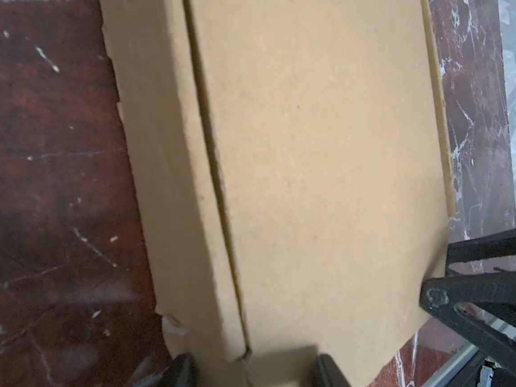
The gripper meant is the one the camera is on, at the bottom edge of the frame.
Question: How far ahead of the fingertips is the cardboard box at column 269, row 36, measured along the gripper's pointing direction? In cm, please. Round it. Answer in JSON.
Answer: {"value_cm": 4}

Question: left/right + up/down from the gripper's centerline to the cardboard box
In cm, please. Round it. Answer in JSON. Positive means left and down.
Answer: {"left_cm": 0, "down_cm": -9}

